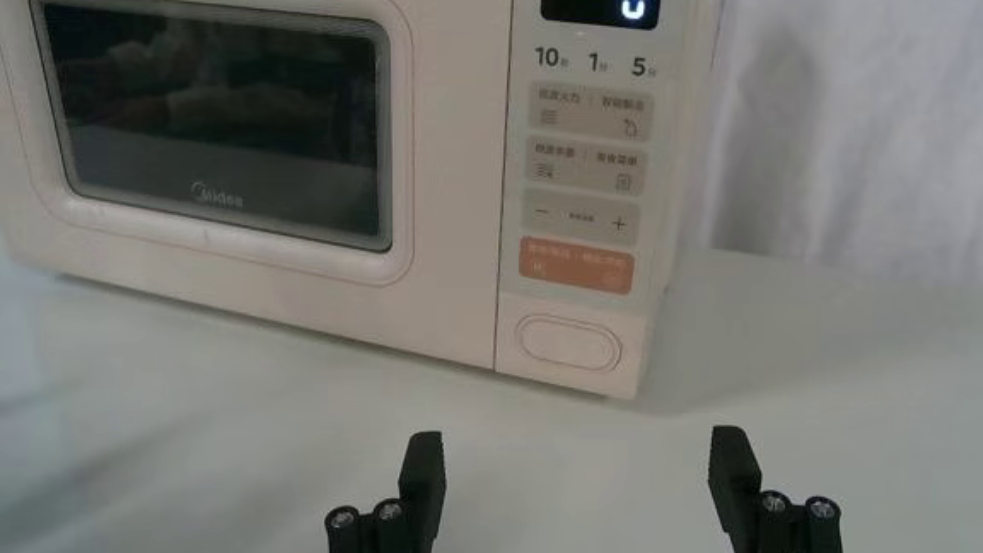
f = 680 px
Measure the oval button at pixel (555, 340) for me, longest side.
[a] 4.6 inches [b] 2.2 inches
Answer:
b
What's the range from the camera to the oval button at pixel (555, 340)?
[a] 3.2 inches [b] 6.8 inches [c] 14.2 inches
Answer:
c
